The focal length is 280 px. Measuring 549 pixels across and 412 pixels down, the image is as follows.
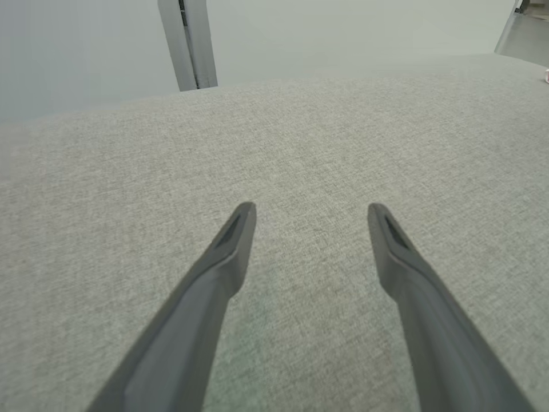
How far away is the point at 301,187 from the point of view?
6.26 inches

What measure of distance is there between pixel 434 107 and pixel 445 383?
24.8 cm

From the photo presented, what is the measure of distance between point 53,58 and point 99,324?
50.8cm

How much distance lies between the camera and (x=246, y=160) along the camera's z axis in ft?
0.590

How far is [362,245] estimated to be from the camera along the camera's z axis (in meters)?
0.130

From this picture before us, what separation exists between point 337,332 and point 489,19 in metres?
1.085

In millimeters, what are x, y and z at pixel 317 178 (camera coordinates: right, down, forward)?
(26, -16, 165)

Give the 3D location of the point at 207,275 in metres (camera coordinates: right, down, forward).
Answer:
(-0.018, 0.018, 0.077)

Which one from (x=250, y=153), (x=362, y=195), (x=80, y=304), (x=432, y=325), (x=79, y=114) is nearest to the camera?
(x=432, y=325)

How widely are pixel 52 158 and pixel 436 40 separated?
0.905m

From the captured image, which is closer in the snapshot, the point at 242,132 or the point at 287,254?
the point at 287,254

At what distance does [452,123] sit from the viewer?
0.701 feet

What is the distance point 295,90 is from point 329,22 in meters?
0.420

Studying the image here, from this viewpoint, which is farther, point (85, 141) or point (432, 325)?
point (85, 141)

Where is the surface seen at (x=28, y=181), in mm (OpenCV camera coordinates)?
(-143, -15, 172)

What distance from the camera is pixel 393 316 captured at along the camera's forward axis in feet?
0.353

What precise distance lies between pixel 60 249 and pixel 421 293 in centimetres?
15.0

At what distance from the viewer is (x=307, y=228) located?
5.46 inches

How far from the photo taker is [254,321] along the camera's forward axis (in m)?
0.108

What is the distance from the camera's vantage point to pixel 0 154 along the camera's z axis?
0.649 feet

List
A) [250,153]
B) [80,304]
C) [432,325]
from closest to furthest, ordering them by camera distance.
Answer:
[432,325] < [80,304] < [250,153]

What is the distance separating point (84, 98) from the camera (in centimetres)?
49.1
